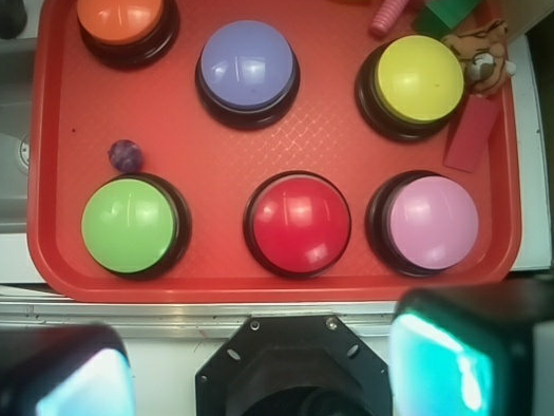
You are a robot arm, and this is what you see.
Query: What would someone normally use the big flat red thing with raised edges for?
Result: It is normally used for carrying or holding several items together.
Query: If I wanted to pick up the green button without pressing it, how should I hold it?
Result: Grip the dark base by its sides
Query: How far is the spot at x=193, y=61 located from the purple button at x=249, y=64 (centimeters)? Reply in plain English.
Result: The straight-line distance between the spot at x=193, y=61 and the purple button at x=249, y=64 is 6.3 centimetres.
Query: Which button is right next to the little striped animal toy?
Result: The yellow button
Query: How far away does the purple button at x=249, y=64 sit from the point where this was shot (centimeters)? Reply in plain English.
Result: In this image, the depth of the purple button at x=249, y=64 is roughly 26.3 centimetres.
